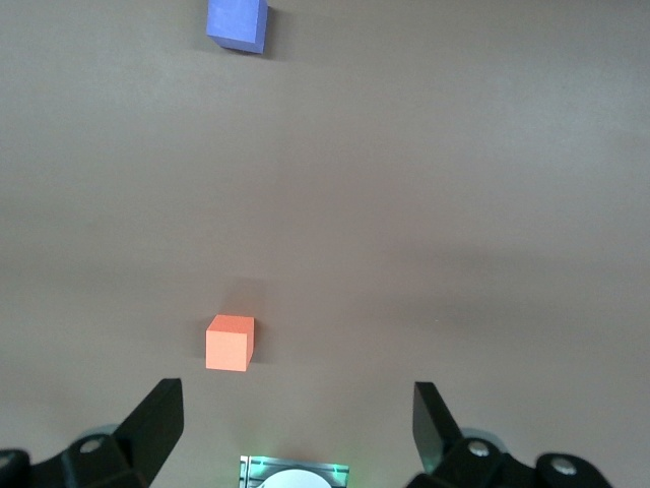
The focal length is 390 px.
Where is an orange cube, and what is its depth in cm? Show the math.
Location: (231, 344)
Opposite edges: (228, 370), (231, 315)
Span in pixels = √((231 − 228)² + (370 − 315)²) = 55 px
Physical span ≈ 8.4 cm
Depth = focal length × physical span ÷ span in pixels = 390 × 8.4 ÷ 55 = 59.6 cm
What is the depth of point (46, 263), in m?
0.605
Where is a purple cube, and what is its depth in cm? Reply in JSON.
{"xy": [237, 24], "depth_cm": 46.7}
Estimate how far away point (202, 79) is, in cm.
53.9
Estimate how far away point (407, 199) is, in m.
0.581
